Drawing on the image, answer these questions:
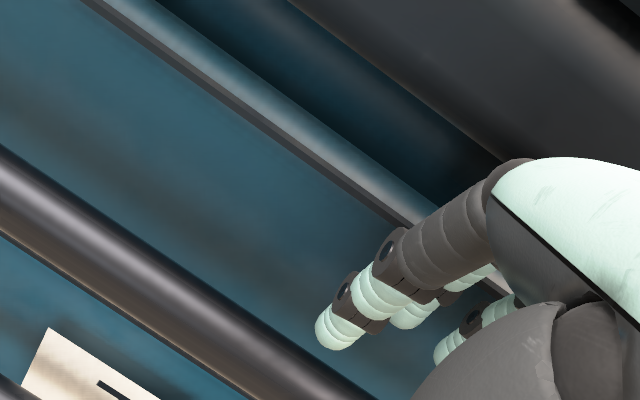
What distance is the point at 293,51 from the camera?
216mm

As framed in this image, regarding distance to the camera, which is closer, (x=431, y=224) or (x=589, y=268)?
(x=589, y=268)

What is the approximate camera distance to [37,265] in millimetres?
291

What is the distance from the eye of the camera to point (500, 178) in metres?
0.121

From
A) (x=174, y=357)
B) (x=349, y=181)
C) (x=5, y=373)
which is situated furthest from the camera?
(x=5, y=373)

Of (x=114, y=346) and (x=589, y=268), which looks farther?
(x=114, y=346)

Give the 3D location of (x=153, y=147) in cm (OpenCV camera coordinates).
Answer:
(-6.0, -1.9, 22.1)

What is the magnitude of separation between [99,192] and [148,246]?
5.9 cm

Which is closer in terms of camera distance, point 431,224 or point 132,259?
point 431,224

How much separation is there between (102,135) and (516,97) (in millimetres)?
146

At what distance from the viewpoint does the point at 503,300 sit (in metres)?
0.186

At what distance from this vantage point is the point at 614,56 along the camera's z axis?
0.508 ft

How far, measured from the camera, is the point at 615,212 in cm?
8.3

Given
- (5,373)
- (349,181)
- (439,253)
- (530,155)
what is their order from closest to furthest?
(439,253) < (530,155) < (349,181) < (5,373)

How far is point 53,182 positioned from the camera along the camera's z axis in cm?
19.5

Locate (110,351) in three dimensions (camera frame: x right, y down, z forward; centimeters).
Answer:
(-10.8, 7.8, 31.7)

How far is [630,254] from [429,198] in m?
0.159

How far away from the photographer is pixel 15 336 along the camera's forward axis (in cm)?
34.0

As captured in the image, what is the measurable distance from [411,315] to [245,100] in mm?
90

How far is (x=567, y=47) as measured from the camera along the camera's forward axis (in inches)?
6.13

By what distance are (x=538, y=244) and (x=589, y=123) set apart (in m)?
0.087

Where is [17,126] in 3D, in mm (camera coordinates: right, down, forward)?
(-117, -29, 238)

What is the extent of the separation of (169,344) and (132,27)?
157 mm
